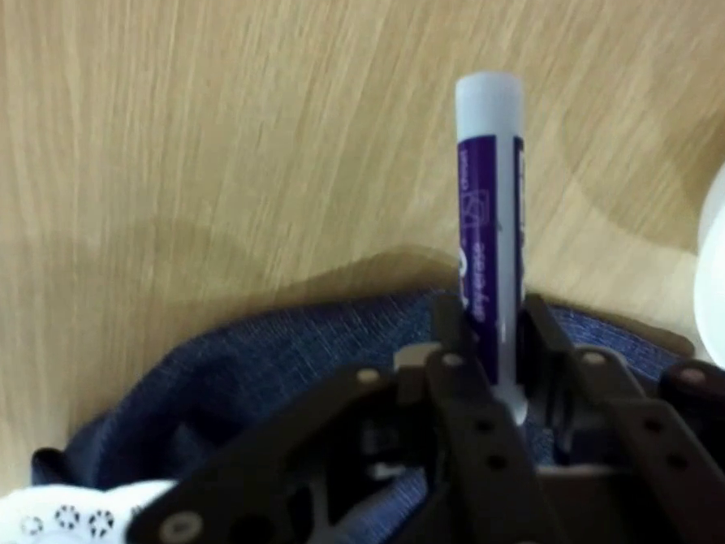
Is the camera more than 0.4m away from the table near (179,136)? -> no
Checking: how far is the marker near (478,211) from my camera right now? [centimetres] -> 15.3cm
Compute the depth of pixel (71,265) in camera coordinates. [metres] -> 0.317m
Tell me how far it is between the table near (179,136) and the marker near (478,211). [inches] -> 7.0in
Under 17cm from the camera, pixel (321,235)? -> no
